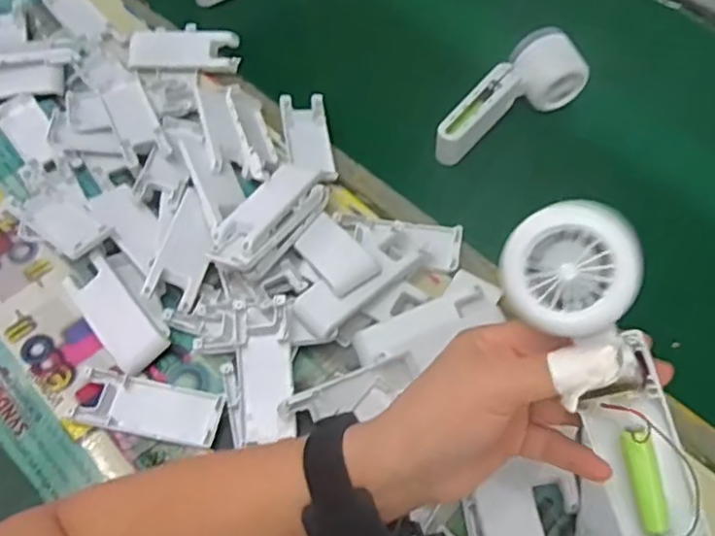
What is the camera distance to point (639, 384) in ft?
1.001

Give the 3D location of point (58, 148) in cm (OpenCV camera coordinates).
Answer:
(-26.0, -10.4, 58.6)

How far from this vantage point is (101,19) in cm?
66.9

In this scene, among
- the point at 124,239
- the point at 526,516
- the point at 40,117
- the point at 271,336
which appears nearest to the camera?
the point at 526,516

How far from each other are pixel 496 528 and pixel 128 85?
0.476 meters

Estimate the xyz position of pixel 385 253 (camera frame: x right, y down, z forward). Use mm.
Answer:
(21, -11, 518)

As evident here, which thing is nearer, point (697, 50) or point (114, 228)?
point (114, 228)

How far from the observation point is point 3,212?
560mm

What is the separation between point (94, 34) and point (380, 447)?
0.543m

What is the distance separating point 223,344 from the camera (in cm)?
48.9

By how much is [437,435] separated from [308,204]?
274mm

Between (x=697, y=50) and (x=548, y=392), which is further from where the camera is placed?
(x=697, y=50)

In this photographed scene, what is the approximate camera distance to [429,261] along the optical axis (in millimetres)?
531

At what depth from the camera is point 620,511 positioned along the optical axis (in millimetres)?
328

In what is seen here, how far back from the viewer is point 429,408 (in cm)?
30.2

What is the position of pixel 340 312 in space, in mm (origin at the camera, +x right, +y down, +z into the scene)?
(-12, 32, 486)

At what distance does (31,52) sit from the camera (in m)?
0.638

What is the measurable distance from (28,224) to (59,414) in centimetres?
16.5

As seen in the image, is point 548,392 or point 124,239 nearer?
point 548,392

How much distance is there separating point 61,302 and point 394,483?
12.92 inches

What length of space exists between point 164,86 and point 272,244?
8.31 inches

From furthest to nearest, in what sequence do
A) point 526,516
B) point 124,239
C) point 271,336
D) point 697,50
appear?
point 697,50 > point 124,239 > point 271,336 > point 526,516

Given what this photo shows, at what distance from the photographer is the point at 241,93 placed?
604mm
